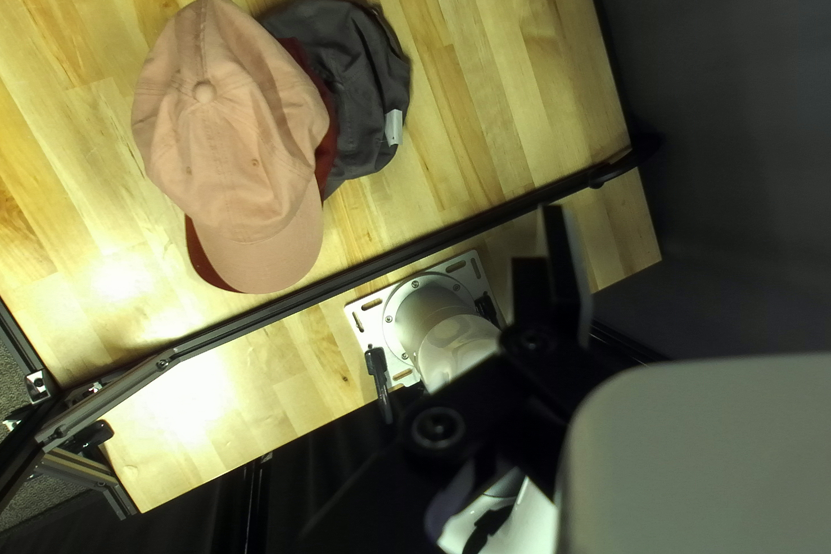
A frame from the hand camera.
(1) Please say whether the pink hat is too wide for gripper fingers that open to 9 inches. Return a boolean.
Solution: False
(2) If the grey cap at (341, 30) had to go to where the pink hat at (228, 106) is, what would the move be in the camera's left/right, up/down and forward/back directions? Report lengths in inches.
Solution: Left by 3.0 inches, down by 4.0 inches and back by 3.6 inches.
